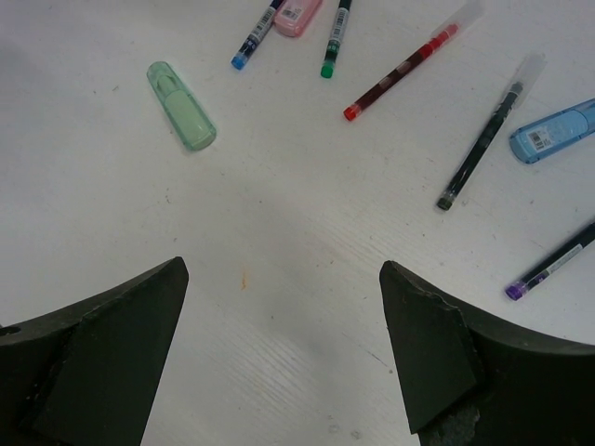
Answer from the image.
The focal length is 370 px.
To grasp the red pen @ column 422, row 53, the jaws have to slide right.
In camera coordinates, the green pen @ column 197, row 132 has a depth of 28.2 cm.
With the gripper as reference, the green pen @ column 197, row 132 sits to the left.
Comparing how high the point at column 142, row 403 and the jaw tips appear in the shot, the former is lower.
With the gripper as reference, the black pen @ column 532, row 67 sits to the right.
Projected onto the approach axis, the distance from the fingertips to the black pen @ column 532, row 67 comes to 19.1 cm.
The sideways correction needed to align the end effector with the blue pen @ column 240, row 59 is 4.2 cm to the left.
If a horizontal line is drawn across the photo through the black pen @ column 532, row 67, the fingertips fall below it.
